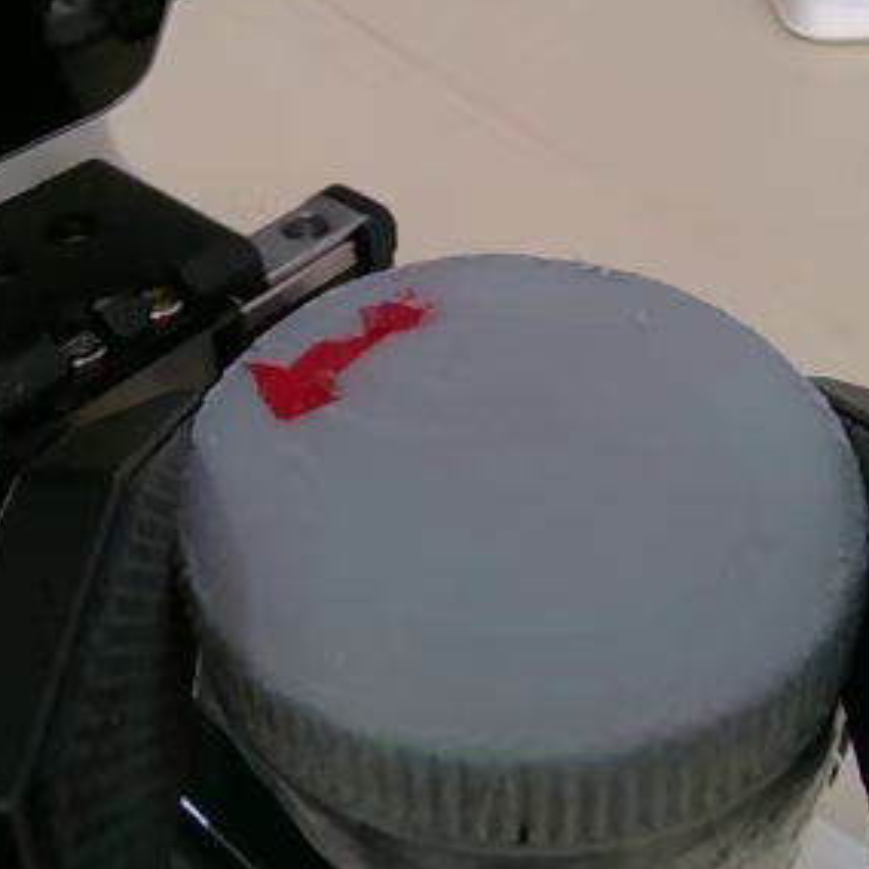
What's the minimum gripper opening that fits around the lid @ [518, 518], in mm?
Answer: Somewhere near 46 mm.
